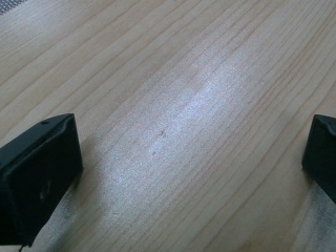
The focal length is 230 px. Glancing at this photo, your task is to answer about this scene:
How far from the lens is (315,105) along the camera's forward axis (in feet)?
0.35

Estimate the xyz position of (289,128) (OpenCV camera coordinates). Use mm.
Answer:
(56, 1, 102)

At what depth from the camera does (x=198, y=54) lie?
120 millimetres

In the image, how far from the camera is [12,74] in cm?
11.7

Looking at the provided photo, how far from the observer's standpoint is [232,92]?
11.1cm

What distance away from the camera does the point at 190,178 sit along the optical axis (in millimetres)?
95

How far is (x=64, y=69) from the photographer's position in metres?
0.12

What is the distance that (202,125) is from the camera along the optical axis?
0.10 meters

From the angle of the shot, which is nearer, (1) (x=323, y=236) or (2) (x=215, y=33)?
(1) (x=323, y=236)

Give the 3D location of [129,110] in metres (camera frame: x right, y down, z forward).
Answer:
(-0.018, -0.007, 0.108)

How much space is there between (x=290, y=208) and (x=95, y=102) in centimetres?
9.7

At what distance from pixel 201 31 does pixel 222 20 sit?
1.5 centimetres

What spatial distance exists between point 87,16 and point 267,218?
0.14m

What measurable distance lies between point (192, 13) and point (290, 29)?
0.184ft

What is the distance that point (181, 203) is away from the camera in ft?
0.30

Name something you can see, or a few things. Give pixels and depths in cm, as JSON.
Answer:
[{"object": "table", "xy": [175, 79], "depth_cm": 11.4}]
